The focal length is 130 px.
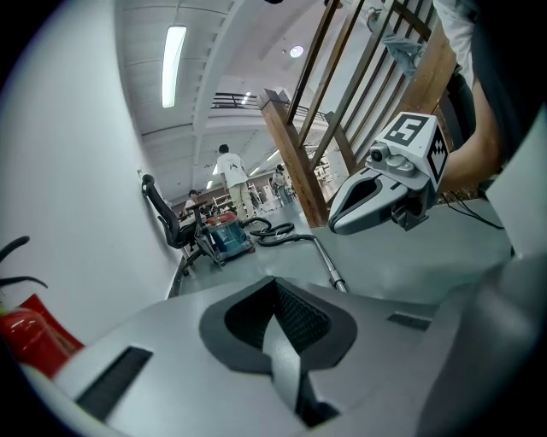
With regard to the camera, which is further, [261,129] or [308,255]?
[261,129]

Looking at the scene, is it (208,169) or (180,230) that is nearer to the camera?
(180,230)

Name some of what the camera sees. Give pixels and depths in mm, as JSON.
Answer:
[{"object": "office chair", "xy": [171, 223], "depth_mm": 1117}]

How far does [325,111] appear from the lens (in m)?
1.840

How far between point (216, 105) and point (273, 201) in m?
3.642

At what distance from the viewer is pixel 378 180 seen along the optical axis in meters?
0.146

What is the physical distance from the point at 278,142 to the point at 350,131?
156.6 cm

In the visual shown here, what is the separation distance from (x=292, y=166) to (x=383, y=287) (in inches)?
39.21

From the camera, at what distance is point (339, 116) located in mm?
653

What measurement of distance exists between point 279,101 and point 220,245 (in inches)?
57.29

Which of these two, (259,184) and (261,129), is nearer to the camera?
(261,129)

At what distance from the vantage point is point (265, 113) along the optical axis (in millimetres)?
965

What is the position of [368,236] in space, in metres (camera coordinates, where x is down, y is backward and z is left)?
(0.117, -0.628, -0.540)

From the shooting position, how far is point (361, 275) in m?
0.420

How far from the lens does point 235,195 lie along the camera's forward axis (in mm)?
2593

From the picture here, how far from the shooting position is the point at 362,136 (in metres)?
1.589

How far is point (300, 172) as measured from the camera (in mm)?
1021

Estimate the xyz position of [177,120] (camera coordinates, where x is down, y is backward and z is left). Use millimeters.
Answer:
(-2026, -1978, 2025)
